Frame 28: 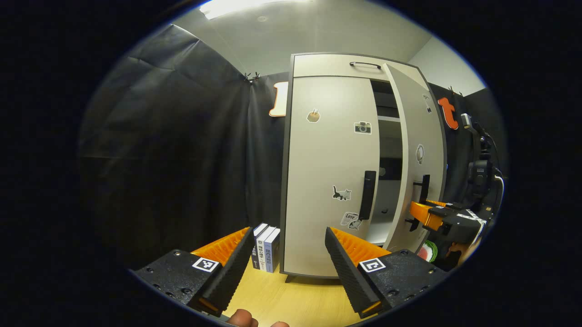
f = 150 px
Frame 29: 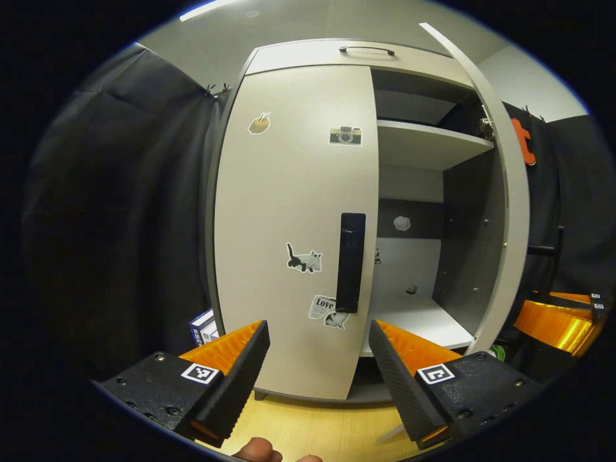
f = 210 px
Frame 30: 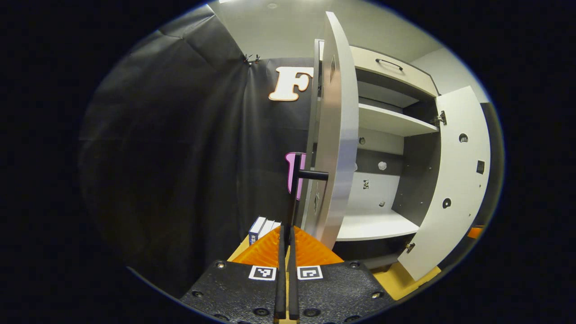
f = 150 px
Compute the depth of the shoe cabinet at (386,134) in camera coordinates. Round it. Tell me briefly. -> Maybe 18 cm.
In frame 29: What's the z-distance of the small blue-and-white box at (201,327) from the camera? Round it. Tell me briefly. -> The camera is 44 cm from the small blue-and-white box at (201,327).
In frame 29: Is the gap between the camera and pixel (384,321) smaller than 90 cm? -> Yes.
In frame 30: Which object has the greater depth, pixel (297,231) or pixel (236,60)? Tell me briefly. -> Pixel (236,60) is the farther one.
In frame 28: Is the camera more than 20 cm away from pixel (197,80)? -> Yes.
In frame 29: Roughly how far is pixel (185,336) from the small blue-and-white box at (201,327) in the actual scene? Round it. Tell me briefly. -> About 34 cm, straight-line.
